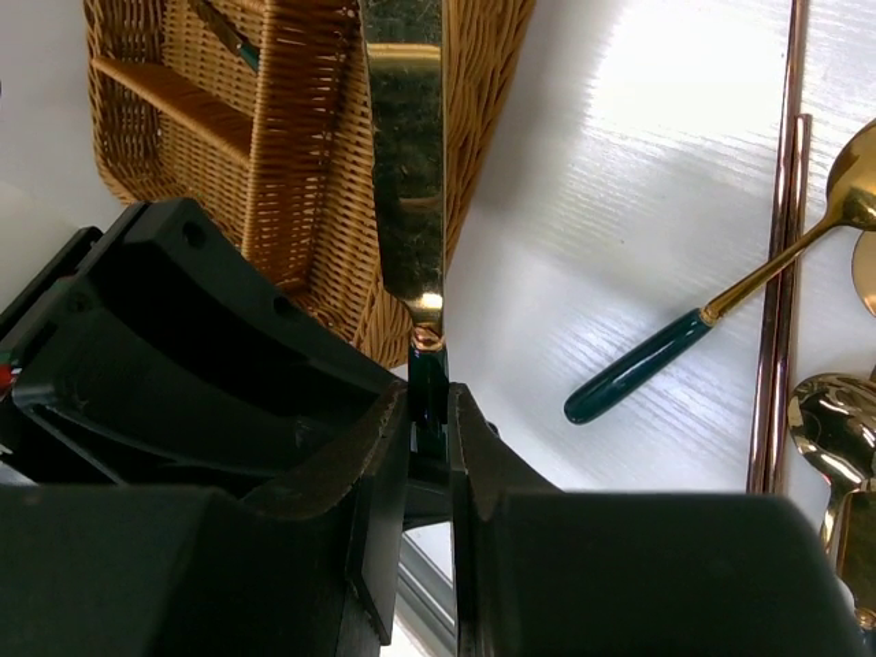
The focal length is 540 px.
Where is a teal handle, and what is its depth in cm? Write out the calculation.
Location: (634, 368)
Endpoints: (626, 355), (645, 381)
Size in pixels = √((645 − 626)² + (381 − 355)²) = 32 px
Actual size ≈ 1.4 cm
Depth = focal length × actual size / size in pixels = 540 × 1.4 / 32 = 23.6 cm
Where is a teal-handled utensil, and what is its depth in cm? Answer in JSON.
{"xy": [221, 26], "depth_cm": 39.2}
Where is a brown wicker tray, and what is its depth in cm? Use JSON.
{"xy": [268, 147], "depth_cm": 31.0}
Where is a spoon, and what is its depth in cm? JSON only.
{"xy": [831, 407], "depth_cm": 17.8}
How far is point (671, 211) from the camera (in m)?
0.218
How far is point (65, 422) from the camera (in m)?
0.109
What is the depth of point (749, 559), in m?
0.031
